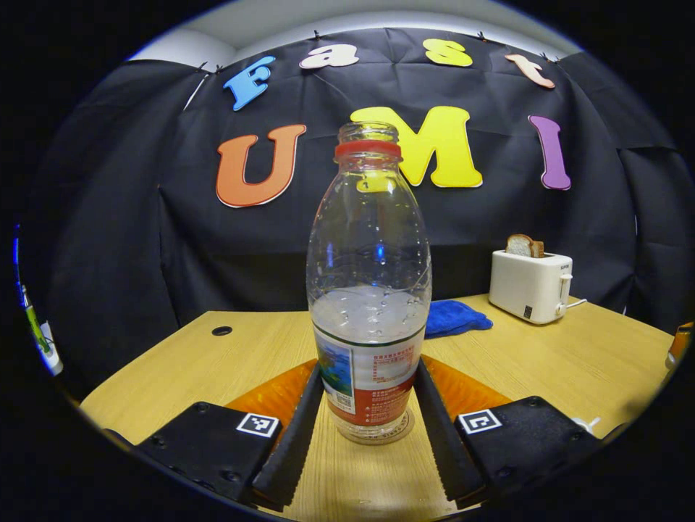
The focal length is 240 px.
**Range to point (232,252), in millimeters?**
~590 millimeters.

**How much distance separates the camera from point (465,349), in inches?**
~12.8 inches.

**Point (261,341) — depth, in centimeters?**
~41.7 centimeters.

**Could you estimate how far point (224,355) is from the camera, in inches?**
~13.9 inches.

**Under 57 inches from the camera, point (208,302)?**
Yes.

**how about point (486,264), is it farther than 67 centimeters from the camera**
No.

